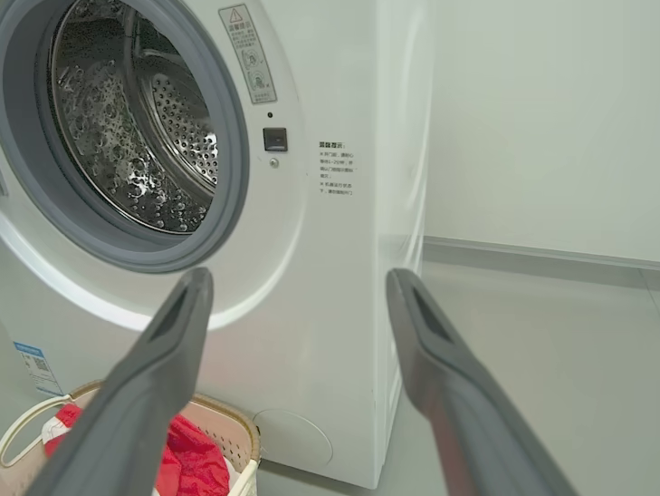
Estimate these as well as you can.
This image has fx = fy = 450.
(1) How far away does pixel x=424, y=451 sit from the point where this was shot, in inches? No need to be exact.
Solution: That's 26 in.
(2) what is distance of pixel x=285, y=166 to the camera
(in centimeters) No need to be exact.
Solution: It's 40 cm away.
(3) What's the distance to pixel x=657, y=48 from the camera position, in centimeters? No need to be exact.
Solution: Roughly 76 cm.
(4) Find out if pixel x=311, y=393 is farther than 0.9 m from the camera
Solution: no
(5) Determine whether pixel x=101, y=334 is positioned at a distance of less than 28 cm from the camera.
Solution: no
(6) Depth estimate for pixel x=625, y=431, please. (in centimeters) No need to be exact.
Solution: Looks like 69 cm.
